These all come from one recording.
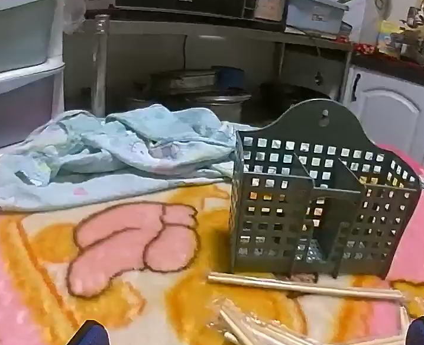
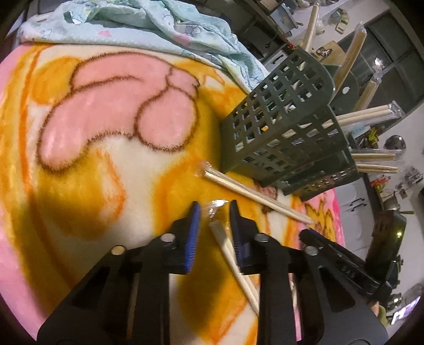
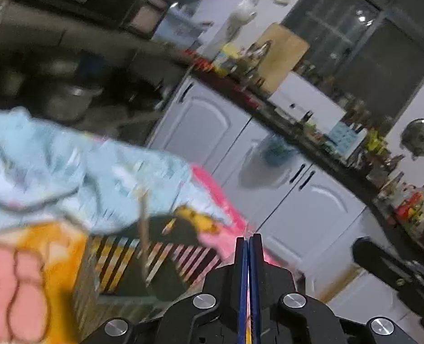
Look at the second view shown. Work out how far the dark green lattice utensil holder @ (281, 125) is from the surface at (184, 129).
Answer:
About 0.083 meters.
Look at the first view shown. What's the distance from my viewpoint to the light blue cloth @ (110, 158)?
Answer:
About 0.504 meters.
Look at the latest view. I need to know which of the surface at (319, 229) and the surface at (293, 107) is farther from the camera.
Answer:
The surface at (293, 107).
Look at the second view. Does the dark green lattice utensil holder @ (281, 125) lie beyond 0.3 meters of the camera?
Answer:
No.
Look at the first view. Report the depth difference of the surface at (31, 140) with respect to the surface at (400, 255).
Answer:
About 0.168 meters.
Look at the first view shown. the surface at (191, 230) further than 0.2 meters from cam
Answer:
Yes.
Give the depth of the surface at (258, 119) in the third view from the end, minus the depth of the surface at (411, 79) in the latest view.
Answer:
-0.284 meters.
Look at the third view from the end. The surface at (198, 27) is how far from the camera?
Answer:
About 0.864 meters.
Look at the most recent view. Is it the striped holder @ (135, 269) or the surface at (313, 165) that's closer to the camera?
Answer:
The striped holder @ (135, 269).
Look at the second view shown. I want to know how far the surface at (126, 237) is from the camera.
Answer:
About 0.081 meters.
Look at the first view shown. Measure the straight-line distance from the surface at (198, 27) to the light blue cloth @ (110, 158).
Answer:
About 0.507 meters.
